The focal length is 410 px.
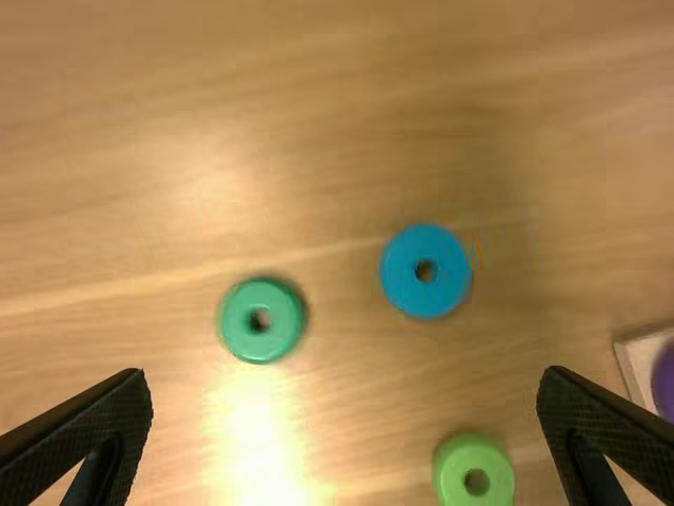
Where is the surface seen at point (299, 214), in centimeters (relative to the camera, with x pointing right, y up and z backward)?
(-2.9, 2.6, -29.5)

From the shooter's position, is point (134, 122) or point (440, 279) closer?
point (440, 279)

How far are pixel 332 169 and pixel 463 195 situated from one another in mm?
97

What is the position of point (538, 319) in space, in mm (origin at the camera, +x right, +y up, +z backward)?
(140, -49, -290)

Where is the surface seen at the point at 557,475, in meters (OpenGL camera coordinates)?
(0.148, -0.154, -0.279)

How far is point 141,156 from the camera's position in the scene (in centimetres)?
29.8

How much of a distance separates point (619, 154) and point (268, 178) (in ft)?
0.852

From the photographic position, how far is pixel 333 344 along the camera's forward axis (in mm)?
287

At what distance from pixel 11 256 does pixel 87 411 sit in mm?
297

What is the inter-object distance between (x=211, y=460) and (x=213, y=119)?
0.787 feet

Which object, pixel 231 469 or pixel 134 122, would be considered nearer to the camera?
pixel 231 469

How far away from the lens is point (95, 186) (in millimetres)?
296

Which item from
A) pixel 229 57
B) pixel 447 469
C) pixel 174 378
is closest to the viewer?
pixel 447 469

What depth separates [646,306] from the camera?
11.47 inches

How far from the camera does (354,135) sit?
30.1 centimetres

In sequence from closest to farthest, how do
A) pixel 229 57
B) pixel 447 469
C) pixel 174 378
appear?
pixel 447 469 → pixel 174 378 → pixel 229 57

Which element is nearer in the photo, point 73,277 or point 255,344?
point 255,344

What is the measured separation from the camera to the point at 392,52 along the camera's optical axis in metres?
0.307

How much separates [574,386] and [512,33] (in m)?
0.316

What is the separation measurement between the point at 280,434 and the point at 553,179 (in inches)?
10.46

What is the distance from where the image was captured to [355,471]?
0.278 metres

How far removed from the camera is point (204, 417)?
28.1 centimetres

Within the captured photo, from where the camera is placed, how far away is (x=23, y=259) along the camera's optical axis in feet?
0.952
